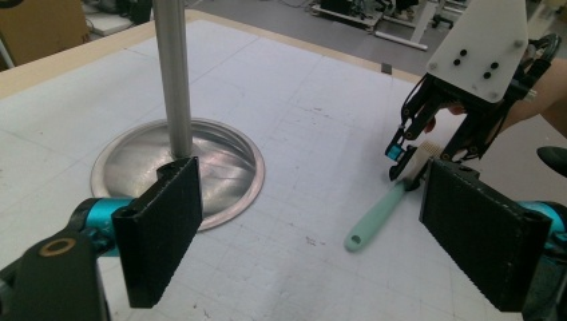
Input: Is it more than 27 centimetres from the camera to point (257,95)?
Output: yes
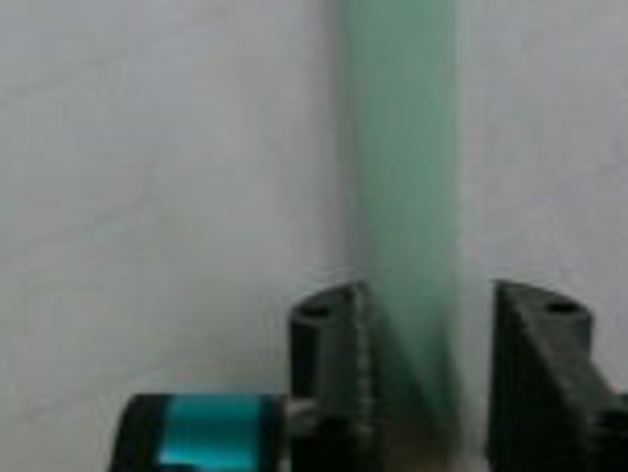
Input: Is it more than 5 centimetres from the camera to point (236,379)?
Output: yes
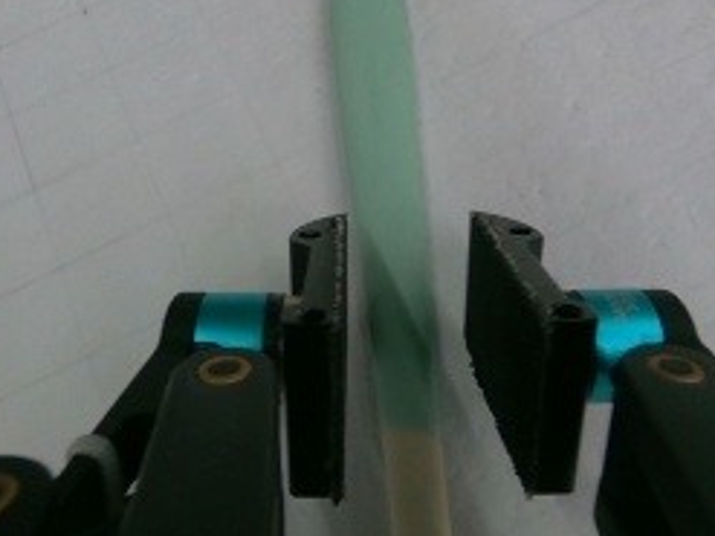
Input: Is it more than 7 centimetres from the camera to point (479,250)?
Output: yes
